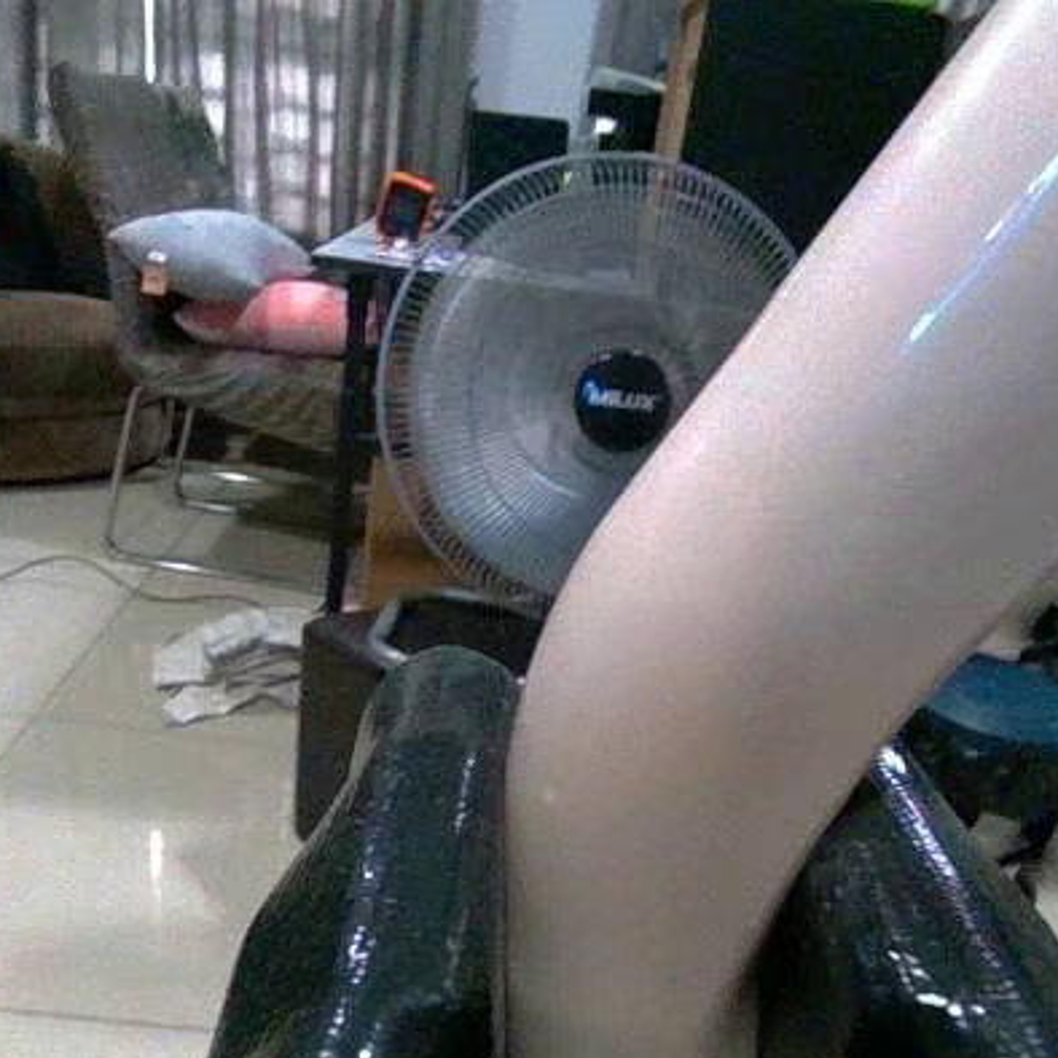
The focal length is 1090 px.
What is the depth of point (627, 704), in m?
0.07
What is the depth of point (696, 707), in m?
0.06
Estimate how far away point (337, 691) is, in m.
1.16
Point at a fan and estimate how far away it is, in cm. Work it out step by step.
Pixel: (565, 315)
Opposite edges: (416, 519), (674, 165)
Span in pixels = √((674 − 416)² + (519 − 165)²) = 438 px
Real span ≈ 39.7 cm
Distance = focal length × real span ÷ span in pixels = 1090 × 39.7 ÷ 438 = 98.8 cm
